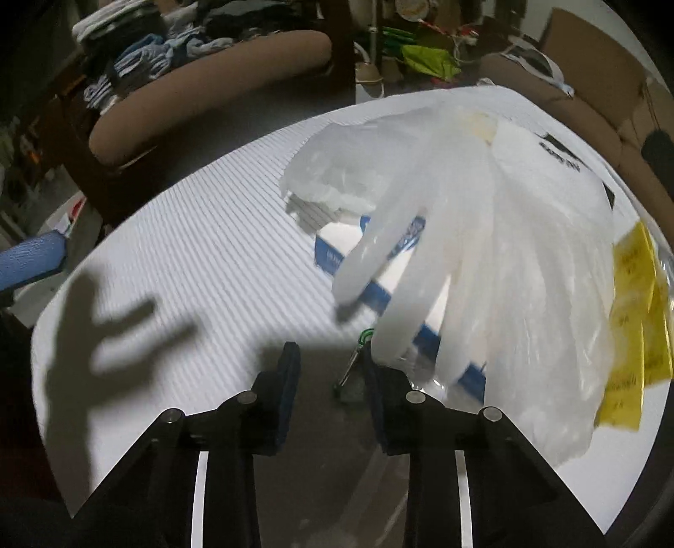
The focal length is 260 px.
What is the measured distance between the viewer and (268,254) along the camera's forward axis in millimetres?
163

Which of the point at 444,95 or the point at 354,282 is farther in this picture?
the point at 444,95

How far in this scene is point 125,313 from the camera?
5.88 inches

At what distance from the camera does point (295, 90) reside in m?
0.585

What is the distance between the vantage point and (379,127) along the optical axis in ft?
0.465

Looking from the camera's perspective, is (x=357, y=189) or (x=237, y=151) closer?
(x=357, y=189)

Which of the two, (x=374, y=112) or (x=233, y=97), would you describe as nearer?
(x=374, y=112)

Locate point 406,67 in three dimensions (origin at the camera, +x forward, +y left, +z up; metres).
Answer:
(0.916, -0.371, 1.035)

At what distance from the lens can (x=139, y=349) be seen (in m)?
0.137

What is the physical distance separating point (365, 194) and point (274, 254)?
0.071 metres

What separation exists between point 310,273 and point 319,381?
6.2 cm

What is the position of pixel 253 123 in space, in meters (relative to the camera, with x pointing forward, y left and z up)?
(0.600, 0.212, 0.428)

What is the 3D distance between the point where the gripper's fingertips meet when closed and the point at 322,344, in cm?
0.8

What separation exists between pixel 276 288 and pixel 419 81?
131.5 cm

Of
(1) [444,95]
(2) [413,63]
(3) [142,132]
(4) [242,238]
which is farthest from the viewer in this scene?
(2) [413,63]

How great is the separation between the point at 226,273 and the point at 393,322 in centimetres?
11.1

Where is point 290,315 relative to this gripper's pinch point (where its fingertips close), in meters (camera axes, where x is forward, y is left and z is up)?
(0.013, 0.023, 0.016)

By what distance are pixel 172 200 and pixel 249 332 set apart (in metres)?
0.155

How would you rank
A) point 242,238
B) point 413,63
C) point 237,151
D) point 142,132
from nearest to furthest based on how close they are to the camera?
point 242,238
point 237,151
point 142,132
point 413,63

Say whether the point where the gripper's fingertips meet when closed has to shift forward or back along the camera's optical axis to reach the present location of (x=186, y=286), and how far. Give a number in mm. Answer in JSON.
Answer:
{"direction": "forward", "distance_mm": 27}

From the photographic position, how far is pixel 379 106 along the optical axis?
25.4cm

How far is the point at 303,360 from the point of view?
13.1 centimetres

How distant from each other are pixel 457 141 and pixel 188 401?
0.740ft

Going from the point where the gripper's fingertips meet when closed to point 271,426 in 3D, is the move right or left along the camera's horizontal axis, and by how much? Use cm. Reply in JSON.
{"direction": "left", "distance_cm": 1.9}

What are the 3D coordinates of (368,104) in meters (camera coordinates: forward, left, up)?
(0.258, -0.046, 0.209)

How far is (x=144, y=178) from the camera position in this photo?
501 millimetres

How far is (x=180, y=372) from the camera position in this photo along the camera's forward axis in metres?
0.129
